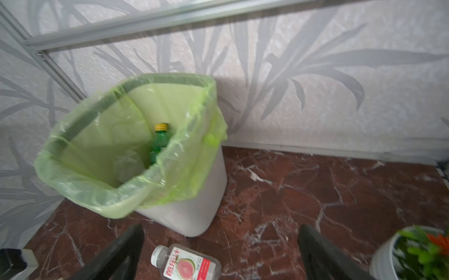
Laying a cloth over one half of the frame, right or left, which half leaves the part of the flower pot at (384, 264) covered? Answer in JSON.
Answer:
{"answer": "right"}
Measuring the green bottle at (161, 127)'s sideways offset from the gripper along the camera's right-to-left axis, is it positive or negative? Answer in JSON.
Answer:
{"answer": "positive"}
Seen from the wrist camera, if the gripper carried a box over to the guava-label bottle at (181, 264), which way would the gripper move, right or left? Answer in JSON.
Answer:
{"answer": "left"}
